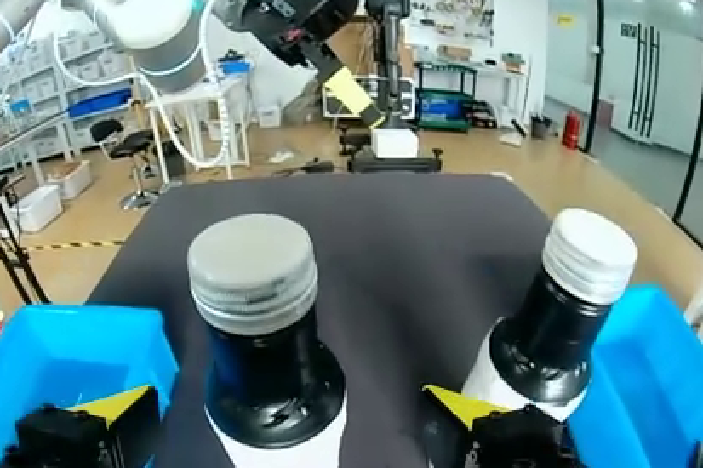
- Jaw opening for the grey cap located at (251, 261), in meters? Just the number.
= 0.04
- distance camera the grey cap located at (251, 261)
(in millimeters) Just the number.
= 100
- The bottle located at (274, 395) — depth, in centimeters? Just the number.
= 12
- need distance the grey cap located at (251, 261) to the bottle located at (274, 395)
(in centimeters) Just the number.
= 5
